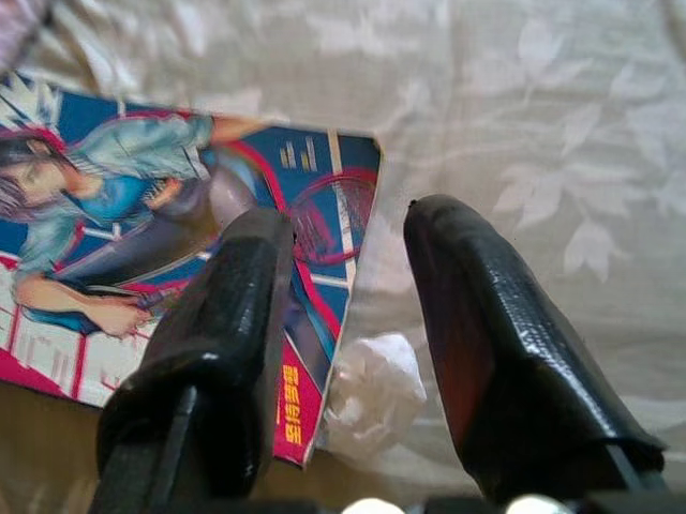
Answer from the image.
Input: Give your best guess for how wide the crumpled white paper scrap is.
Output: 3.6cm
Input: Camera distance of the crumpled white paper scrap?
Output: 16.5cm
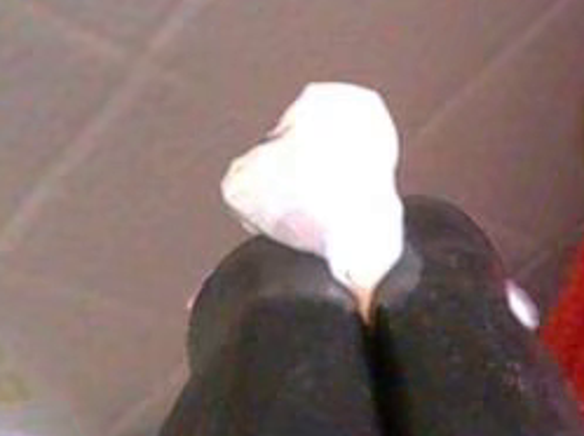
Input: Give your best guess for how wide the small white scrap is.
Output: 1.4cm
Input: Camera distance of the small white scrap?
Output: 7.5cm
